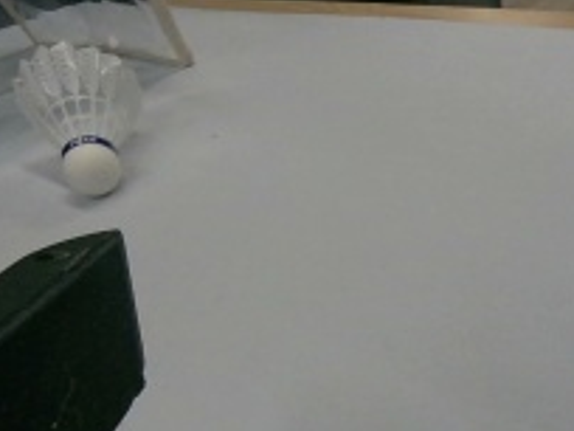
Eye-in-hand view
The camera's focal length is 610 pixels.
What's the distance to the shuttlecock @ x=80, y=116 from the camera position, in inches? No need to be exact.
13 inches.
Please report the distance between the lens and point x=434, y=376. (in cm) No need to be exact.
Depth: 18 centimetres.
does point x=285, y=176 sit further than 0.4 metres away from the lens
No.
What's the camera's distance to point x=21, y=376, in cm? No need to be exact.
It's 7 centimetres away.
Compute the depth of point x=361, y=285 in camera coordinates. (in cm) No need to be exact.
22 centimetres, roughly.
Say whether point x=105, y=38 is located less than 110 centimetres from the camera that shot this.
Yes.
